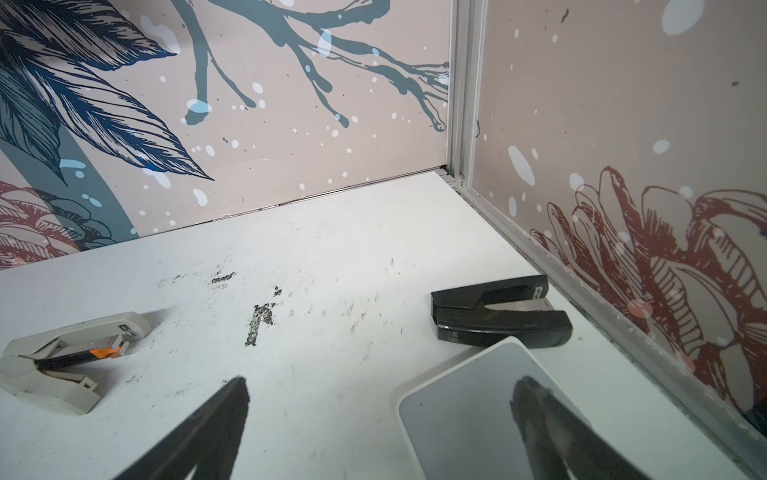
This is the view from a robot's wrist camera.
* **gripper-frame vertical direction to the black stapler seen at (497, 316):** down
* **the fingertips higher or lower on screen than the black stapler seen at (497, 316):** lower
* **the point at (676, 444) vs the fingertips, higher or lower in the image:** lower
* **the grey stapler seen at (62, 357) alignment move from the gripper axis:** left: 27.5 cm, down: 10.1 cm
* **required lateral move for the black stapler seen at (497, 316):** right
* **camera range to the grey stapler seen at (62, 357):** 23.1 cm
